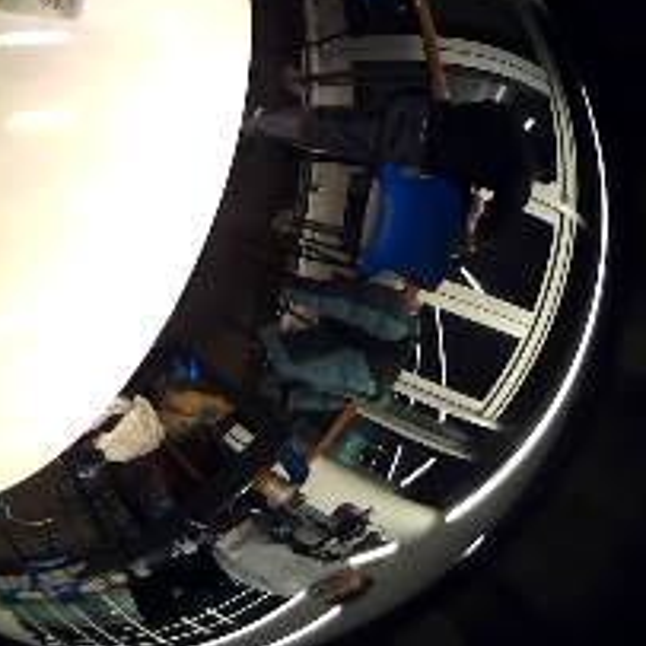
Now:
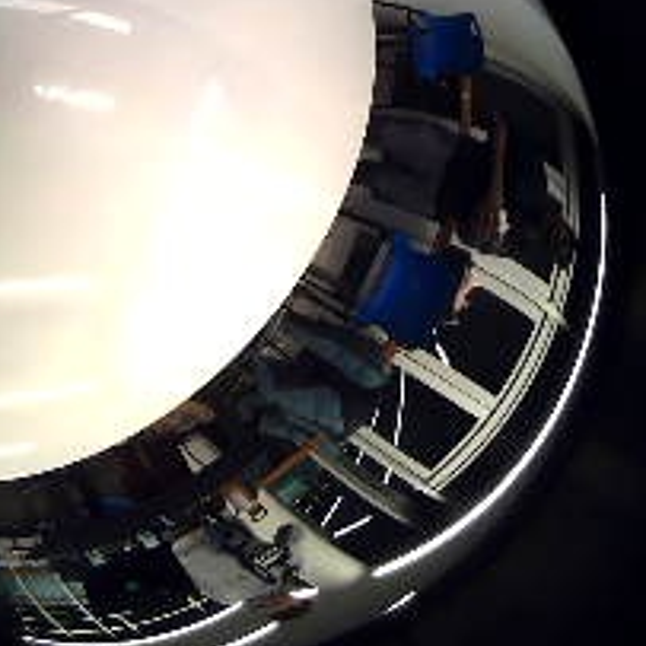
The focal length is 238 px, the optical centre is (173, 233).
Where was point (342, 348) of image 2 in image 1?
[354, 304]
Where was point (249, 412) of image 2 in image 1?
[277, 390]
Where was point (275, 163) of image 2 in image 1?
[8, 118]
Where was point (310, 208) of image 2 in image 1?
[146, 155]
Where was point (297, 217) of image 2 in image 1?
[119, 175]
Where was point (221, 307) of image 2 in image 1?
[32, 325]
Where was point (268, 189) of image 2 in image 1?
[12, 155]
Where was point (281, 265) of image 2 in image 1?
[129, 250]
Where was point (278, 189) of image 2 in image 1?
[36, 148]
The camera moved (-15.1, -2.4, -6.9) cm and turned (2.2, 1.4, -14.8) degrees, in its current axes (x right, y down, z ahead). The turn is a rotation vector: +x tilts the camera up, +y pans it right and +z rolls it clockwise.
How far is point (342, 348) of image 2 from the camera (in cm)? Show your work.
In image 1: (354, 304)
Lens distortion: too large to triangulate
Depth by eye ~ 91.5 cm
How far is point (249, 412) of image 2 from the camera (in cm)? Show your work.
In image 1: (277, 390)
Lens distortion: too large to triangulate
Depth by eye ~ 110.1 cm
